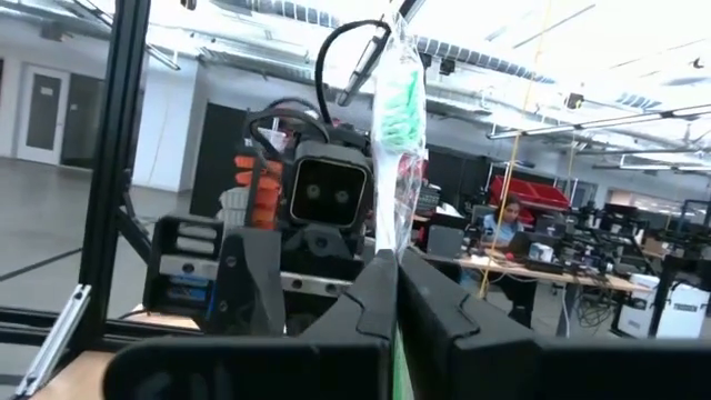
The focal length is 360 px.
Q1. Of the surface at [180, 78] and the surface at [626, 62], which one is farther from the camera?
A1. the surface at [180, 78]

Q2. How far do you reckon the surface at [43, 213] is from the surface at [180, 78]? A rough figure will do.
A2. approximately 2.3 m

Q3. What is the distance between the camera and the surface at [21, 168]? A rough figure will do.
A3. approximately 4.8 m

